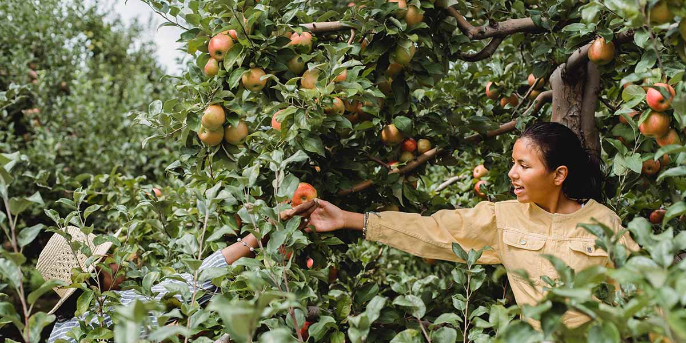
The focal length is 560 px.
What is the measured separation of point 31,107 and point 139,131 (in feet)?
2.76

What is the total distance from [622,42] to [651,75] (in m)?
0.67

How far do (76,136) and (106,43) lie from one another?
1977mm

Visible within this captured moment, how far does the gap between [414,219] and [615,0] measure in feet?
2.75

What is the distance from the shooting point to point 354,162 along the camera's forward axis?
173 cm

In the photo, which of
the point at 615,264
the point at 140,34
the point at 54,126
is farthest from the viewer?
the point at 140,34

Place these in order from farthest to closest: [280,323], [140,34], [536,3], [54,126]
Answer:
[140,34] → [54,126] → [536,3] → [280,323]

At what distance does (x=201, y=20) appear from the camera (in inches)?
60.2

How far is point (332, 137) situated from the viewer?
1711mm

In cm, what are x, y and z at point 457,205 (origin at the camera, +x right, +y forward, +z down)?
(47, 228, 14)

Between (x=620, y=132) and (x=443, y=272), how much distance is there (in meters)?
1.41

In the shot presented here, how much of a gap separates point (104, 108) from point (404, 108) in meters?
3.36

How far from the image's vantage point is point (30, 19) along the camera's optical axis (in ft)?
14.6

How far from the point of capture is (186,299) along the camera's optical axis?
1.09 metres

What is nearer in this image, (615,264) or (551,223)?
(615,264)

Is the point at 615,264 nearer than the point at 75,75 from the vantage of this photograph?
Yes

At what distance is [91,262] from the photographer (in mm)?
1313

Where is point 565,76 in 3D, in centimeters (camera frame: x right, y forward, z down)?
(72, 181, -31)

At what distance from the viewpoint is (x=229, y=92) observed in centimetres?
148

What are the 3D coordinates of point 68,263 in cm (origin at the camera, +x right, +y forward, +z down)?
(-80, 162, 27)

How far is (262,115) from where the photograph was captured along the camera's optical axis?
163 centimetres

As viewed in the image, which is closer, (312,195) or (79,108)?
(312,195)

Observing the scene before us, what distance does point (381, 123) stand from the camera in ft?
6.46
